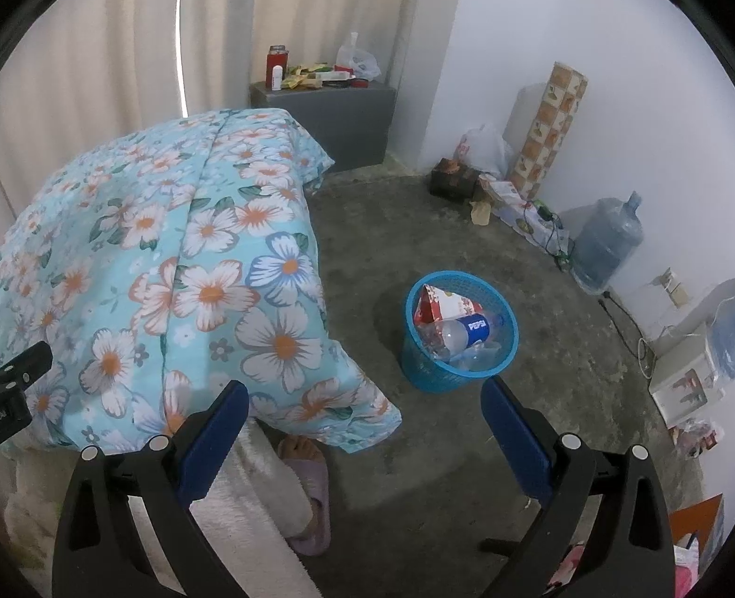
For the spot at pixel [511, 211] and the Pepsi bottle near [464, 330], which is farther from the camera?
the spot at pixel [511, 211]
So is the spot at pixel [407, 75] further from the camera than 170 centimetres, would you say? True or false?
false
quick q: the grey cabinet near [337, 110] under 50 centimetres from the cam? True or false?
false
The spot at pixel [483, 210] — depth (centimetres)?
112.5 centimetres
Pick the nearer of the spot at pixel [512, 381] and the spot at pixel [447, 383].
the spot at pixel [447, 383]
